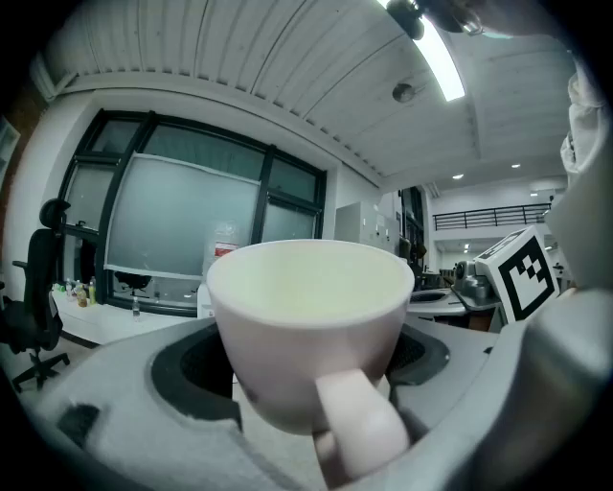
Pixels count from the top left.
[INFO] the spot at 177,250 depth estimate: 1.16 m
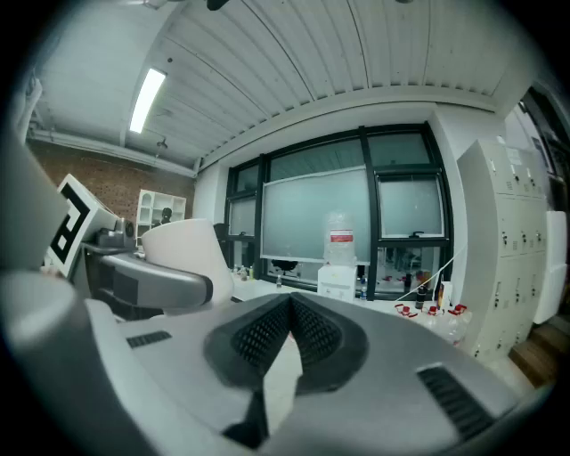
[INFO] the spot at 248,181 depth estimate: 2.53 m
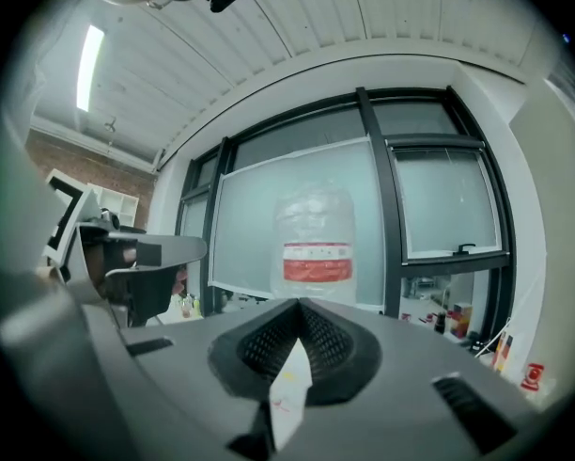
[INFO] the spot at 226,219 depth estimate: 1.41 m
